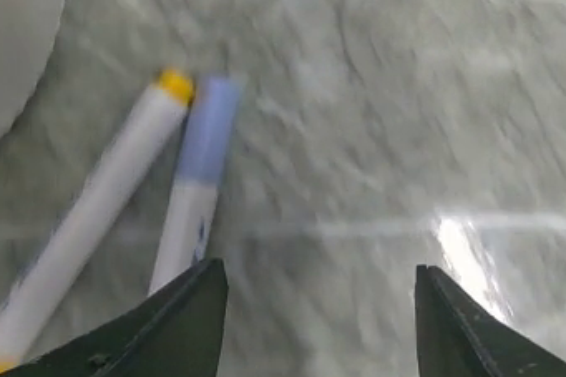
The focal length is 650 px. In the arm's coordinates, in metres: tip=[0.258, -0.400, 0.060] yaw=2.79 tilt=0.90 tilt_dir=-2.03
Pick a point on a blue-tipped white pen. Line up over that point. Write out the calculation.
Blue-tipped white pen: pixel (209, 125)
Where the gripper would land: (305, 260)
Offset right in the image ≈ -0.028 m
Offset up in the image ≈ 0.040 m
Image right, in the arm's axes = (cos(yaw), sin(yaw)) = (cos(2.79), sin(2.79)) = (-0.939, 0.344)
Image up, in the arm's axes = (-sin(yaw), cos(yaw)) = (-0.344, -0.939)
Move = offset right · image right + offset up · image up = -0.028 · (-0.939, 0.344) + 0.040 · (-0.344, -0.939) = (0.013, -0.047) m
Goal = tip + move = (0.258, -0.400) + (0.013, -0.047) = (0.271, -0.447) m
Distance to move = √(0.013² + (-0.047)²) = 0.049 m
Lined up already (within 0.02 m)? 0.049 ≥ 0.02, so no
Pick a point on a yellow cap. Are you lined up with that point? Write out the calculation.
Yellow cap: pixel (173, 80)
Where the gripper would land: (305, 260)
Offset right in the image ≈ -0.039 m
Offset up in the image ≈ 0.052 m
Image right, in the arm's axes = (cos(yaw), sin(yaw)) = (cos(2.79), sin(2.79)) = (-0.939, 0.344)
Image up, in the arm's axes = (-sin(yaw), cos(yaw)) = (-0.344, -0.939)
Move = offset right · image right + offset up · image up = -0.039 · (-0.939, 0.344) + 0.052 · (-0.344, -0.939) = (0.019, -0.062) m
Goal = tip + move = (0.258, -0.400) + (0.019, -0.062) = (0.277, -0.462) m
Distance to move = √(0.019² + (-0.062)²) = 0.065 m
Lined up (within 0.02 m)? 0.065 ≥ 0.02, so no
